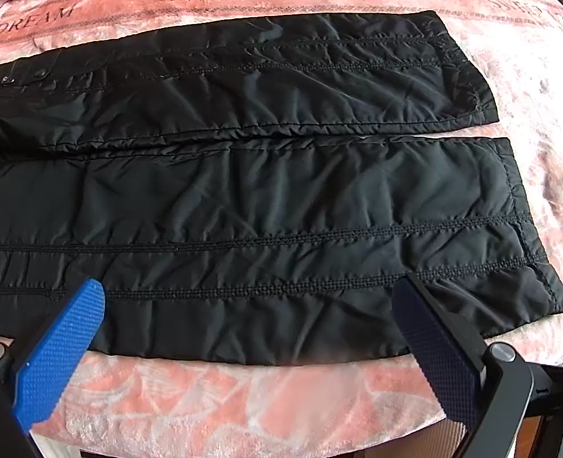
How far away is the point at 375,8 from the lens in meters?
0.431

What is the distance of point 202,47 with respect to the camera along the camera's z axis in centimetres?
37.0

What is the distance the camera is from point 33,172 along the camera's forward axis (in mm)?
301

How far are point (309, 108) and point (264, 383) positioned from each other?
0.253 metres

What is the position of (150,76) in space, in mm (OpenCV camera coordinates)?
(-146, -168, 348)

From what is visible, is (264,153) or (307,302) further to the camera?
(264,153)

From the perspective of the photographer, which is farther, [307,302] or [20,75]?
[20,75]

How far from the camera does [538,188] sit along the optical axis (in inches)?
12.42

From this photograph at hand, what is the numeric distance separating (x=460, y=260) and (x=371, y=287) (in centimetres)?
8.6

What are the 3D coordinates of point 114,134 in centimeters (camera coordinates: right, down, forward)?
(-16.4, -9.0, 31.0)

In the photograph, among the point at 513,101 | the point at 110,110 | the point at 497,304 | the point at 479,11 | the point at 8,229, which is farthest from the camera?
the point at 479,11

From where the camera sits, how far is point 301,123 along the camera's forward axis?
325 mm

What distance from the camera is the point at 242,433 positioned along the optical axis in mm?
228

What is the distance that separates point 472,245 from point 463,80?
0.204 meters

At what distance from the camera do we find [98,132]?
31.0 centimetres

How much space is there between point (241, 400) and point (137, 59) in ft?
1.243

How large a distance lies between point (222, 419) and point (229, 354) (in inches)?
2.05

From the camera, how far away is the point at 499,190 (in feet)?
0.987

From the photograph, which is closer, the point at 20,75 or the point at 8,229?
the point at 8,229

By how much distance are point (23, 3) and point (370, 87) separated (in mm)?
725

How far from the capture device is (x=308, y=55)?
369mm

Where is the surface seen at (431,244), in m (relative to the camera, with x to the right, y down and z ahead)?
(0.129, 0.016, 0.283)

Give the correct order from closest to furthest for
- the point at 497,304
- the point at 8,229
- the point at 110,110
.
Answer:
1. the point at 497,304
2. the point at 8,229
3. the point at 110,110
